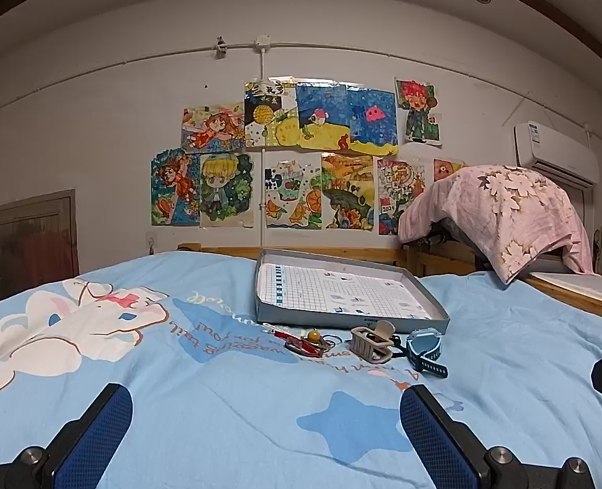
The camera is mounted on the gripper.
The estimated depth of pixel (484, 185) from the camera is 35.2 in.
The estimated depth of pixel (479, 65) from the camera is 60.9 in.
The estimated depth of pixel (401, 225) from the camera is 56.5 in.
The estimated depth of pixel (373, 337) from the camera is 17.2 in.
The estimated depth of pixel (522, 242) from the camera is 28.9 in.
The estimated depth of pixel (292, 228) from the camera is 60.2 in.
